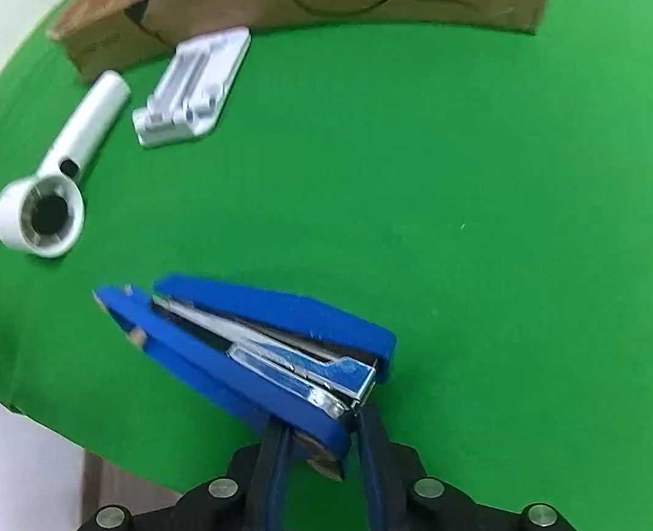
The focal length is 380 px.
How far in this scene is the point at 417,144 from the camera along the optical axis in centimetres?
16.7

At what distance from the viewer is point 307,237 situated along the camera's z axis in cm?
16.2

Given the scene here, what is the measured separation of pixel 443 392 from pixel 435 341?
2.0 cm

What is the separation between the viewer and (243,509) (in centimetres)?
6.7

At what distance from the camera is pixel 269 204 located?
0.172 meters

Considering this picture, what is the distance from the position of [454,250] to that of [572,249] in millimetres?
54

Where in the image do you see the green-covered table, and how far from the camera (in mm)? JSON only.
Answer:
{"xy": [536, 235], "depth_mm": 141}

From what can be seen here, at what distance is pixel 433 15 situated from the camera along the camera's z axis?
0.194 meters

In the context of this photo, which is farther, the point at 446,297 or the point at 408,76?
the point at 408,76

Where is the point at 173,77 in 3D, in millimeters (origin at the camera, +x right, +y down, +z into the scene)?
(-96, -123, 208)

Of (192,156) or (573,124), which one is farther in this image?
(192,156)

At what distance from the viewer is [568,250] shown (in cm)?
13.6

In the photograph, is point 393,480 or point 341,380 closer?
point 393,480

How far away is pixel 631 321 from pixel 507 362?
63 millimetres

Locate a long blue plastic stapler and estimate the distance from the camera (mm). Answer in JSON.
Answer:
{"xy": [255, 352], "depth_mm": 111}

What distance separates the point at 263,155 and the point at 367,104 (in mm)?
59

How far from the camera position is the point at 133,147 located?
8.39 inches

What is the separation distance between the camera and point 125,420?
15.2 centimetres

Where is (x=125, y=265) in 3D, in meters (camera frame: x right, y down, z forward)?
(-0.106, -0.002, 0.181)
